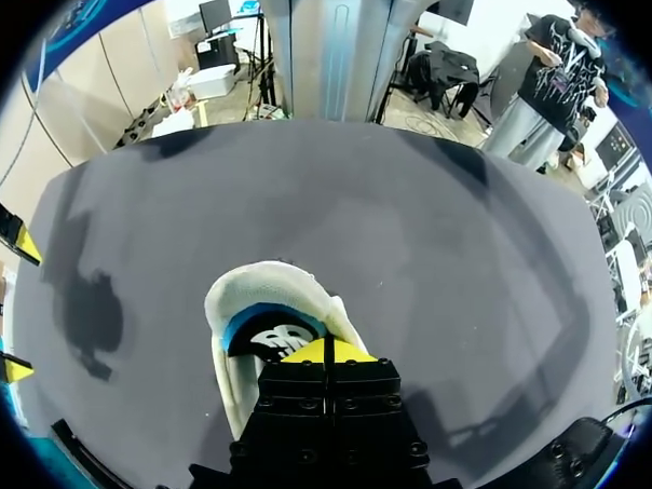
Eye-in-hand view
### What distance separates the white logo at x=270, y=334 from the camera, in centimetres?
11.2 centimetres.

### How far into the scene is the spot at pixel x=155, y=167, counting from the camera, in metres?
0.248 metres.

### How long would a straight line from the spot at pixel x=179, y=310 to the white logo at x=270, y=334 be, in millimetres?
126 millimetres.

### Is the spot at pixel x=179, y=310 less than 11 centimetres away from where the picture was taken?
No.

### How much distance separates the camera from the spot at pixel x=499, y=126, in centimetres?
87.5 centimetres.

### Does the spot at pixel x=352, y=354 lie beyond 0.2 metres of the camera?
No.

